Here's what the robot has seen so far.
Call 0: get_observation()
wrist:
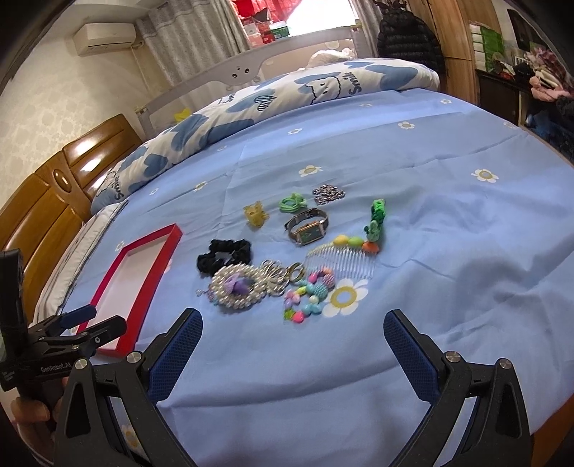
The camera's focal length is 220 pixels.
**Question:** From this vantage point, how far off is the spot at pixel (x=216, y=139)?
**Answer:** 86.3 cm

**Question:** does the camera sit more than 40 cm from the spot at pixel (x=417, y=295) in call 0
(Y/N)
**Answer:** N

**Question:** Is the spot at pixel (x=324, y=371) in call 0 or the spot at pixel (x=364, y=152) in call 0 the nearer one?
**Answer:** The spot at pixel (x=324, y=371) in call 0

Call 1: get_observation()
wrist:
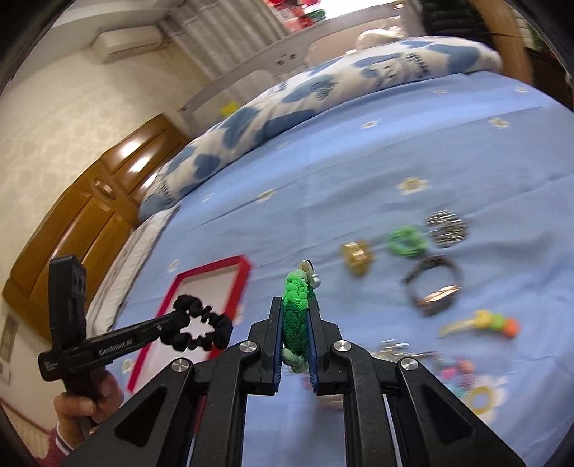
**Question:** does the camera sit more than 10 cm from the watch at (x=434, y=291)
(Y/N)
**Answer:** Y

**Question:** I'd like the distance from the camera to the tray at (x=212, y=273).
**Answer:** 40.6 cm

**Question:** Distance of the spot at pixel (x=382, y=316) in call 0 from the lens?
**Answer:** 16.9 cm

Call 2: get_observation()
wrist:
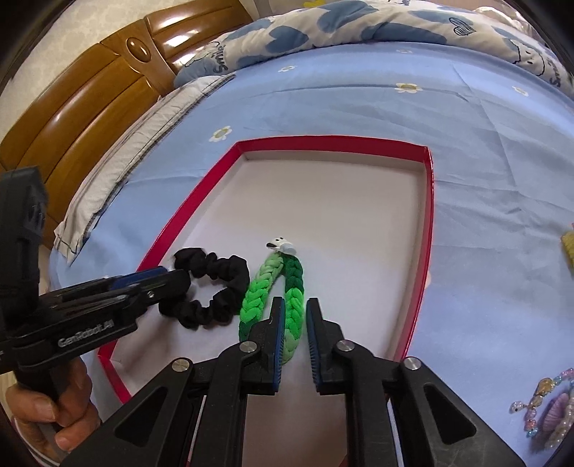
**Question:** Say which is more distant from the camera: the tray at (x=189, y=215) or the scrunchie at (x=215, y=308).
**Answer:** The tray

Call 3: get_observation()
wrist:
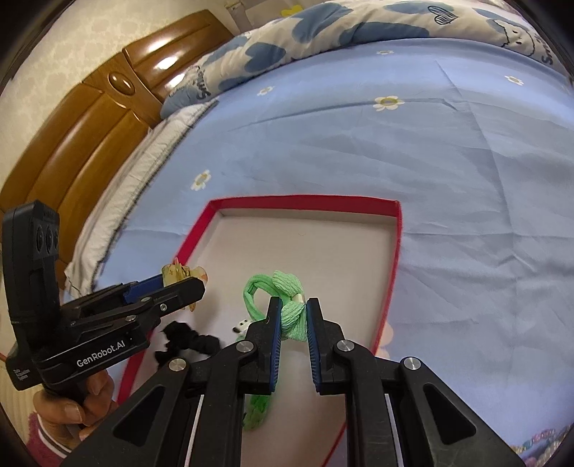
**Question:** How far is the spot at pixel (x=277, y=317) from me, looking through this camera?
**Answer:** 10.4 cm

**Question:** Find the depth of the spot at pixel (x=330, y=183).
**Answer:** 21.4 cm

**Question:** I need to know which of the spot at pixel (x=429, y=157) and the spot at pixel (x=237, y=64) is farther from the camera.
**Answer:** The spot at pixel (x=237, y=64)

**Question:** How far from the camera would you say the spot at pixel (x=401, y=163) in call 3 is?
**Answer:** 18.5 cm

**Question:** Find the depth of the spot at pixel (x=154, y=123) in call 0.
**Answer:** 140.1 cm

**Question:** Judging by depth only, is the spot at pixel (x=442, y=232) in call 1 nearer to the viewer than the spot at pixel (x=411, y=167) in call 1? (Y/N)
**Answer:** Y

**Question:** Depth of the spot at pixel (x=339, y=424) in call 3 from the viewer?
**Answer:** 10.5 cm

